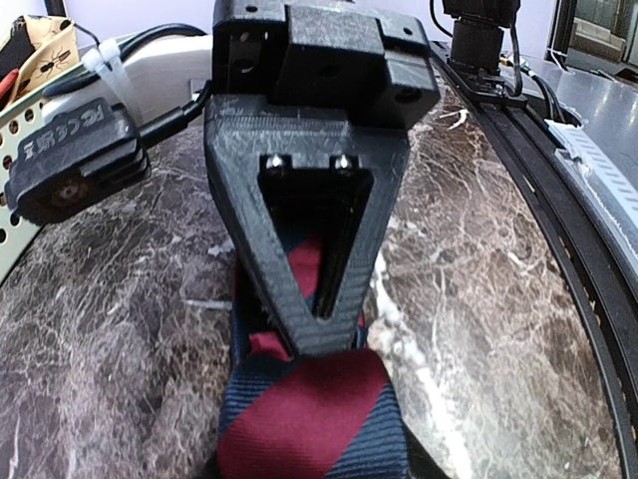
[request] How far back from the lens is the spot at column 491, row 40?
[reply] The z-distance from the camera to the spot at column 491, row 40 is 30.4 cm.
[request] camera distance: the spot at column 200, row 270 less than the spot at column 253, row 195?
[reply] Nope
[request] Estimate how far the spot at column 491, row 40 lies from the spot at column 91, row 53 in the physical scene.
[reply] distance from the spot at column 91, row 53 to the spot at column 491, row 40 is roughly 39.0 cm
